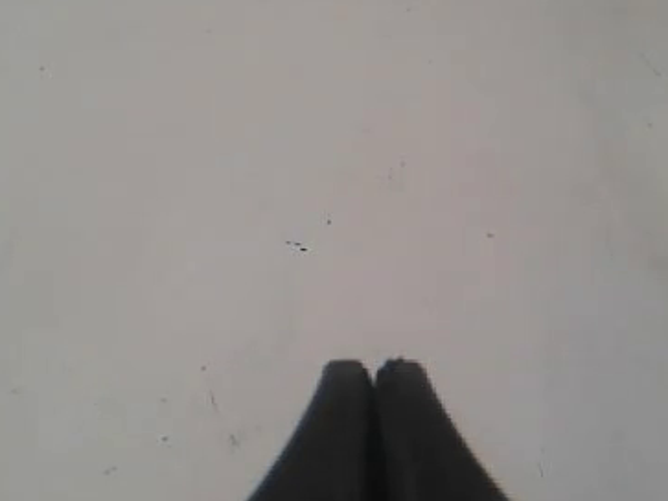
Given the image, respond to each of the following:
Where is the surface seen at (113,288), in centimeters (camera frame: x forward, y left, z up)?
(31.5, 7.6, -1.3)

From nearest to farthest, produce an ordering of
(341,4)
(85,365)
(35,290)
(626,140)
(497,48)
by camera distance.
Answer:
(85,365), (35,290), (626,140), (497,48), (341,4)

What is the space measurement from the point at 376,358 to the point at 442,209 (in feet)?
0.234

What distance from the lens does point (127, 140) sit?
37.0 centimetres

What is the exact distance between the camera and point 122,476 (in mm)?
267

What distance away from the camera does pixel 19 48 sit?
42.0 cm

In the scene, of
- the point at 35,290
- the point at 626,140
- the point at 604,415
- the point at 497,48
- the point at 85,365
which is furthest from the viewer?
the point at 497,48

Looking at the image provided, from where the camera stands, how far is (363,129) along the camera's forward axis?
1.205 ft

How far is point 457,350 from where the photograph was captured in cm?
29.0

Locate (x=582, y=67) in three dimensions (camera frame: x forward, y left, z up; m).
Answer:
(0.390, -0.109, 0.080)

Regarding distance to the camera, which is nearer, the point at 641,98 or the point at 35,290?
the point at 35,290

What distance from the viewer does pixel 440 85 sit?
386 mm

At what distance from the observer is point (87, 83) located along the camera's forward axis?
0.398m

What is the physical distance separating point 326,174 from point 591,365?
12.5cm

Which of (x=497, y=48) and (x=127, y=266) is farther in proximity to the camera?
(x=497, y=48)

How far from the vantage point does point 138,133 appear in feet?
1.224

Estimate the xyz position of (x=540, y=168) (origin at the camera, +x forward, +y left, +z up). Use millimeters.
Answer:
(346, -80, 32)

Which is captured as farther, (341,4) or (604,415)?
(341,4)

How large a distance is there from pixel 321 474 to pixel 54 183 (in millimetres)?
290

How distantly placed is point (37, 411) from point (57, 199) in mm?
95

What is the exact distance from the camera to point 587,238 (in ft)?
1.048

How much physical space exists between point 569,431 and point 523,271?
0.063m

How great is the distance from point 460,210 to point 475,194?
0.011m
